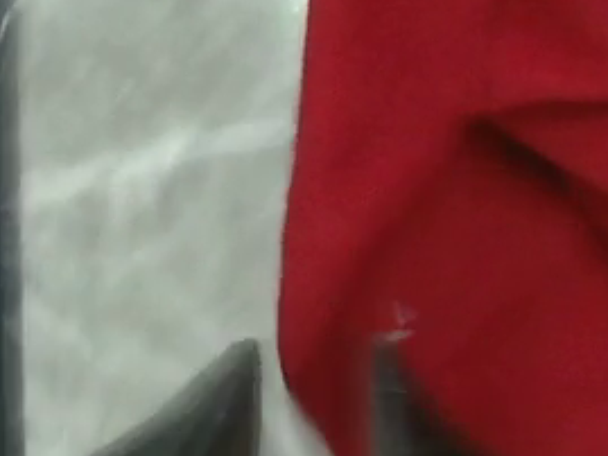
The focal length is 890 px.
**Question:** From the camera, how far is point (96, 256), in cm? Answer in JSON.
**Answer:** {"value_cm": 30.2}

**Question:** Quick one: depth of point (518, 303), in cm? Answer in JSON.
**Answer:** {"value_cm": 23.7}

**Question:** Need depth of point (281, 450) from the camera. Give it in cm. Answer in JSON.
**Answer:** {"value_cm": 28.7}

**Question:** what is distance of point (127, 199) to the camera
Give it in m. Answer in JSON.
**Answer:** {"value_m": 0.297}

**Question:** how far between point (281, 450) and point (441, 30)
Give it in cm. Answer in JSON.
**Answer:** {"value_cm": 14.3}

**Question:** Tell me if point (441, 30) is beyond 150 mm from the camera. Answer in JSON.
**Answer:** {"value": true}

